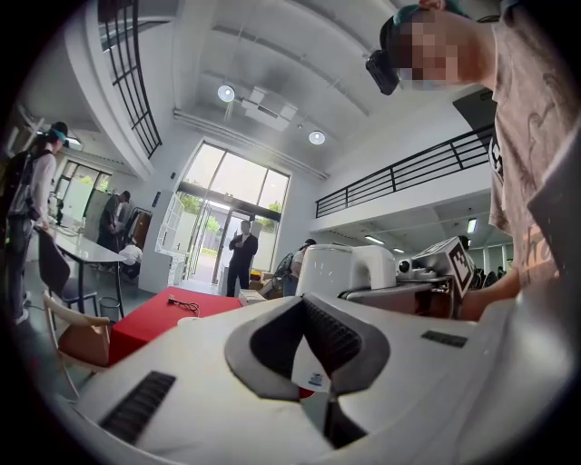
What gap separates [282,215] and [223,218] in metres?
1.77

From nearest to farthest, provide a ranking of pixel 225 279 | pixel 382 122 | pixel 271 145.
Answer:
pixel 225 279 < pixel 382 122 < pixel 271 145

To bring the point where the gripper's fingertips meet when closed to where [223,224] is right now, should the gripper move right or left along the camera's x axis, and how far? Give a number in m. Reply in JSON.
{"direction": "left", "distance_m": 2.042}

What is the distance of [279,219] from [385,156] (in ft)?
11.36

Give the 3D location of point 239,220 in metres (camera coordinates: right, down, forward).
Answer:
(-1.646, -0.276, 3.770)

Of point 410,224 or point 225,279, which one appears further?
point 410,224

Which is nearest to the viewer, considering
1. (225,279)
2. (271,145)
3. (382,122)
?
(225,279)

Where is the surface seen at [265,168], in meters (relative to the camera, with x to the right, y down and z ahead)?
(-1.054, -2.109, 4.406)

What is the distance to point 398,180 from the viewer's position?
2.45 metres

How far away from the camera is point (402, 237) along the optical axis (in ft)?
12.81

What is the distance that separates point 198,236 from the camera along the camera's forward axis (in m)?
3.19

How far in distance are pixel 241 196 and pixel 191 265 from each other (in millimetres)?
2391

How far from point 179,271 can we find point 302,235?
3.52 meters

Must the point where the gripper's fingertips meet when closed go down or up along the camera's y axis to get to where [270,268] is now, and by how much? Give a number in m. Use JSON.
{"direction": "down", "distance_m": 1.109}

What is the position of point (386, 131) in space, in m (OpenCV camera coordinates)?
(2.406, -2.642, 2.795)

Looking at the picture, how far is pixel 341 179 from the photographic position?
13.202ft

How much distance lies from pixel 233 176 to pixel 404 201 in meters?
4.42

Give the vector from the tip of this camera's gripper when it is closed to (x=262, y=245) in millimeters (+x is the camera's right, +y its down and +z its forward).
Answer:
(-1018, 428, 3937)

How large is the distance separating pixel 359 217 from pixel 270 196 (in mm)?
2772

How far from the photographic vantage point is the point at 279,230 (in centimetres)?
416.4

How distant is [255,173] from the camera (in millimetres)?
4212

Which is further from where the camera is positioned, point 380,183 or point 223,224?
point 223,224

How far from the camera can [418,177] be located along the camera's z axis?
2080 mm

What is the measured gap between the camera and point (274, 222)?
4.33m

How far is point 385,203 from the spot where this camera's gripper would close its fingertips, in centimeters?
300.3

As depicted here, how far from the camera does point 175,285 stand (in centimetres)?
201.7

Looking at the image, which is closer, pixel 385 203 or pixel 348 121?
pixel 385 203
